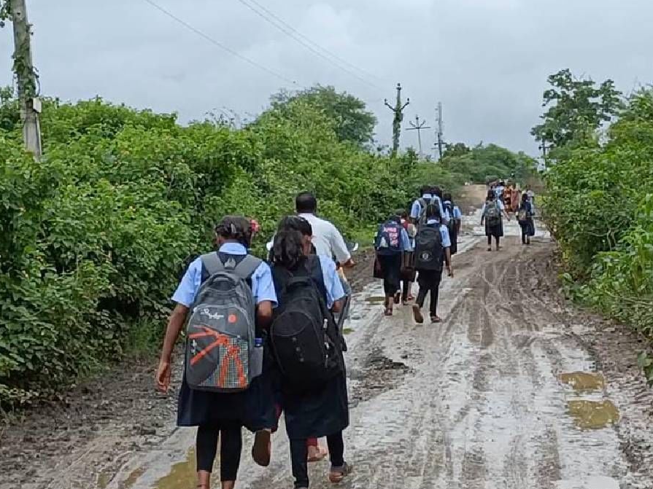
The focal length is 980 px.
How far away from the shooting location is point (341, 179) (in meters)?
29.3

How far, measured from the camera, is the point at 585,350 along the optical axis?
1081cm

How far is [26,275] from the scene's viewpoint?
8434 millimetres

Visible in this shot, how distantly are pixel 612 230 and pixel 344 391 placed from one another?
9523 millimetres

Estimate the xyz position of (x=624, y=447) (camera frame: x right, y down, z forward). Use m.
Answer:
(2.13, 1.46, 6.90)

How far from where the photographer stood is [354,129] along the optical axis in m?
64.1

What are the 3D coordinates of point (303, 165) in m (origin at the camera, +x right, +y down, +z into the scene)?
(-0.59, -2.09, 25.72)

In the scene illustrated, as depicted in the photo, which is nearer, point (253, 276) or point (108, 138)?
point (253, 276)

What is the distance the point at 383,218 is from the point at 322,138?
330 centimetres

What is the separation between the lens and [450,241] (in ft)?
56.3

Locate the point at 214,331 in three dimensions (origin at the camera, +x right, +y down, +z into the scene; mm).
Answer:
(-602, 469, 5312)

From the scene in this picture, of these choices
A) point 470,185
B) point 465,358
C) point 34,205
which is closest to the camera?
point 34,205

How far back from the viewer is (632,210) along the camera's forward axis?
13.5m

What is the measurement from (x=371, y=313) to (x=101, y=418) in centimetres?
669

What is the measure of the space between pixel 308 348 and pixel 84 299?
147 inches

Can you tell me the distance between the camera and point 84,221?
31.3ft

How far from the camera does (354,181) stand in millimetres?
29744

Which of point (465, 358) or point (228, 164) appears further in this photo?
point (228, 164)

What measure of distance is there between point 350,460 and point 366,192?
80.4ft

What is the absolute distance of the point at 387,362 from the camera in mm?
10459

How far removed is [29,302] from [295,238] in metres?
3.16

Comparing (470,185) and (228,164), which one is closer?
(228,164)

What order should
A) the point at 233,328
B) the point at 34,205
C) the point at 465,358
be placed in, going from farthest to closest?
1. the point at 465,358
2. the point at 34,205
3. the point at 233,328
